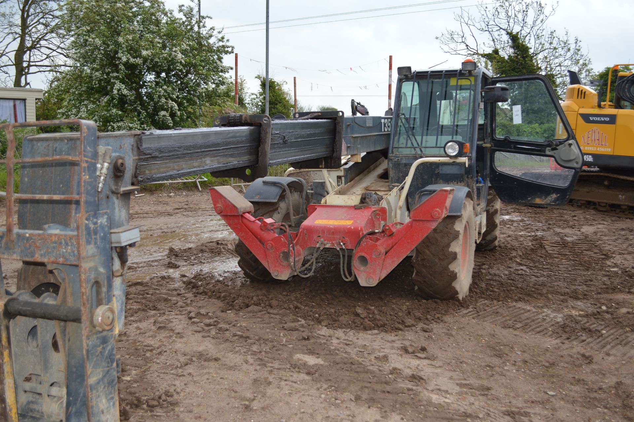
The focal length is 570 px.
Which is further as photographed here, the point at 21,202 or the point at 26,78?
the point at 26,78

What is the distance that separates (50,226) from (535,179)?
6476 mm

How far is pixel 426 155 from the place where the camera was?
6730mm

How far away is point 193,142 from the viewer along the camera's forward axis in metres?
3.55

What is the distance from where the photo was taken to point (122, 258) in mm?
2695

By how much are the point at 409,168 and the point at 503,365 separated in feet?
9.23

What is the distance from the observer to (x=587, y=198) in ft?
43.5

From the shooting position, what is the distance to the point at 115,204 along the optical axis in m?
2.69

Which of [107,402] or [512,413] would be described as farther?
[512,413]

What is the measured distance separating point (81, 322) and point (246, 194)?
428cm

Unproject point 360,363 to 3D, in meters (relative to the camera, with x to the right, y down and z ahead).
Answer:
(0.35, 1.21, 4.50)

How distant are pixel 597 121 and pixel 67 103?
45.2 feet

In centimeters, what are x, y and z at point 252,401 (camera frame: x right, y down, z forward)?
(-44, 129, 386)

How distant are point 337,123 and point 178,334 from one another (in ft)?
8.15

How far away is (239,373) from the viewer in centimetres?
428

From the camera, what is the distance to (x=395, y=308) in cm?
572

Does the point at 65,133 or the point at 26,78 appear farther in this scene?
the point at 26,78

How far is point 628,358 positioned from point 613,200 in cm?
912

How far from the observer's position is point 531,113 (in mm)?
7352

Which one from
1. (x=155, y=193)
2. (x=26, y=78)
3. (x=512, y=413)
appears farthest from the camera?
(x=26, y=78)

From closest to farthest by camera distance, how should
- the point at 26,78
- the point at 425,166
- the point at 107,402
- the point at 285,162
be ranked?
1. the point at 107,402
2. the point at 285,162
3. the point at 425,166
4. the point at 26,78

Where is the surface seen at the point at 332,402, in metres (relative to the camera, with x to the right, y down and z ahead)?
(0.10, 1.30, 3.84)

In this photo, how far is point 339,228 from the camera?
5.52 meters
